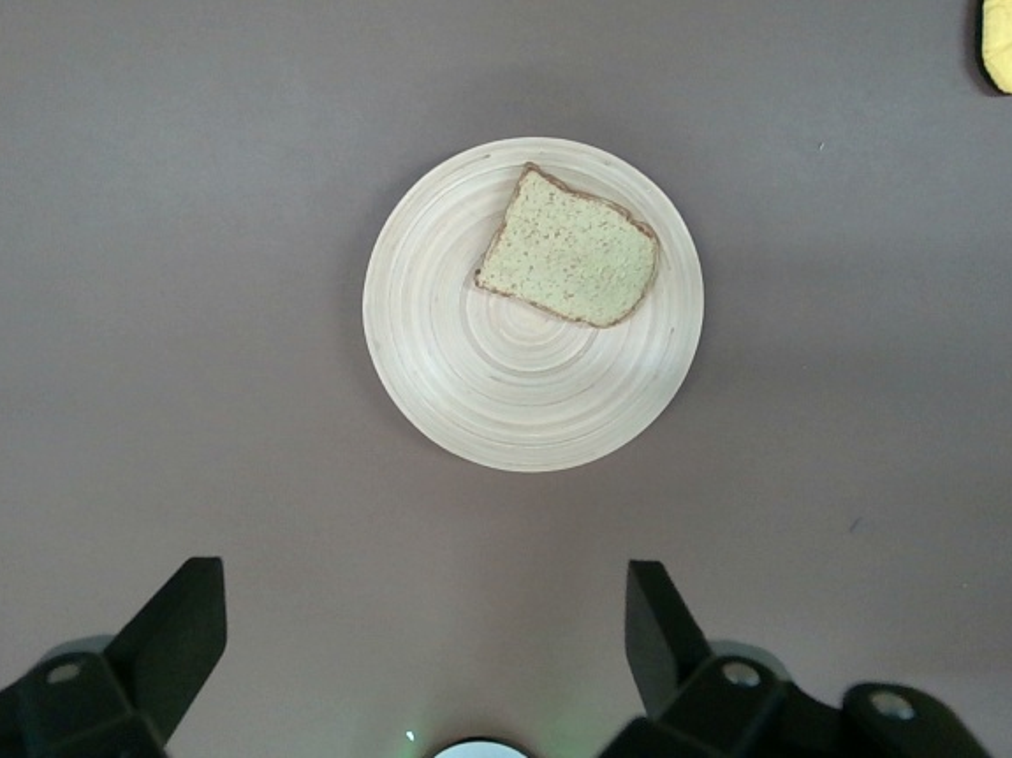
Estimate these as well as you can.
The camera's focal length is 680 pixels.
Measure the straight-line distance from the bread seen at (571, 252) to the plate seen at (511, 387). About 14.0 cm apart.
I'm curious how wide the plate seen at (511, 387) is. Around 30.0 cm, I'd say.
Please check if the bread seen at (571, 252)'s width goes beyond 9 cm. Yes
